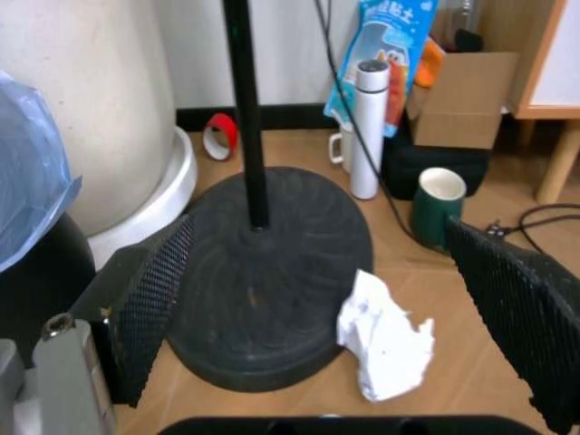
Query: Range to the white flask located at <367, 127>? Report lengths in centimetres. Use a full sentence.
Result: The white flask located at <367, 127> appears at a camera distance of 61.4 centimetres.
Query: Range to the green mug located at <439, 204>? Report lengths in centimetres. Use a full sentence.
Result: The green mug located at <439, 204> appears at a camera distance of 53.8 centimetres.
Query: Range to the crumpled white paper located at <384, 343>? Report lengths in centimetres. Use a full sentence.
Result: The crumpled white paper located at <384, 343> appears at a camera distance of 40.2 centimetres.
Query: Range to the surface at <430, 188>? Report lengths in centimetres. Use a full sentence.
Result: The surface at <430, 188> appears at a camera distance of 57.4 centimetres.
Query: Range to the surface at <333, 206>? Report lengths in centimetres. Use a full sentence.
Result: The surface at <333, 206> appears at a camera distance of 61.3 centimetres.
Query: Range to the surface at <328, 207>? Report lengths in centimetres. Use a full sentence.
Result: The surface at <328, 207> appears at a camera distance of 60.9 centimetres.
